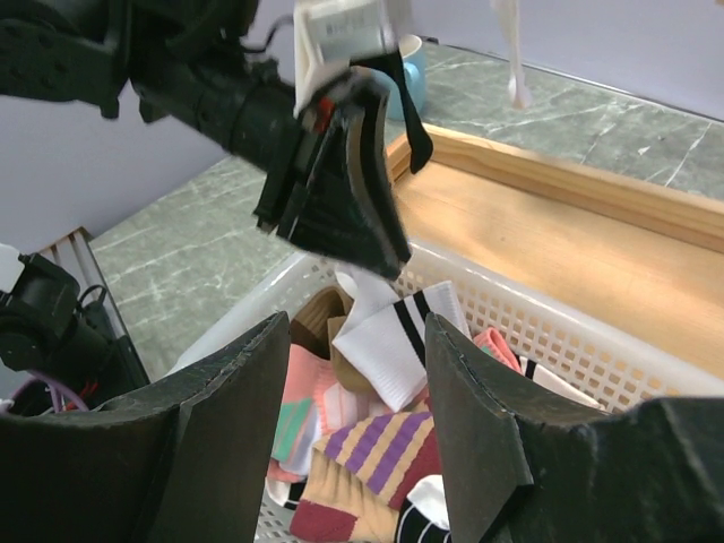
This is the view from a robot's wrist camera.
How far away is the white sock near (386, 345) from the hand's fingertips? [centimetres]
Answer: 22.4 cm
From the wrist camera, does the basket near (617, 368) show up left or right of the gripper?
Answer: Right
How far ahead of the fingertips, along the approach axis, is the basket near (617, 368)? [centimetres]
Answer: 5.7 cm
